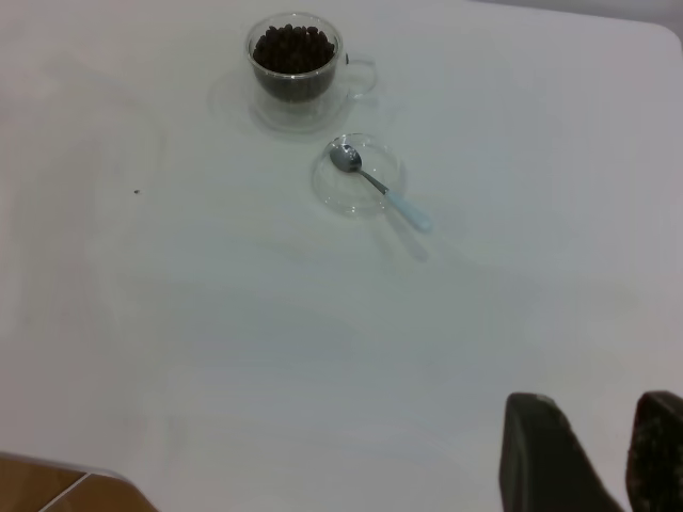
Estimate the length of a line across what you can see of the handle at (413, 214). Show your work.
Real size ≈ 5.4 cm
Edges: (386, 192), (431, 229)
Apparent size = √((431 - 386)² + (229 - 192)²) = 58 px
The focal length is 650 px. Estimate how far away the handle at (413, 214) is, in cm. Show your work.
Depth = focal length · real size / apparent size = 650 · 5.4 / 58 = 60.5 cm
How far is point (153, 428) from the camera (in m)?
0.467
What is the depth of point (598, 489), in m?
0.088
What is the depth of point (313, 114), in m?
0.629
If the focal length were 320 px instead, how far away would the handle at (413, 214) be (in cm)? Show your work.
Depth = focal length · real size / apparent size = 320 · 5.4 / 58 = 29.8 cm
